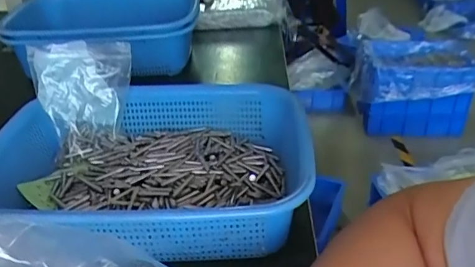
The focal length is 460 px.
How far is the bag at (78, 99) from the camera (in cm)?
49.7
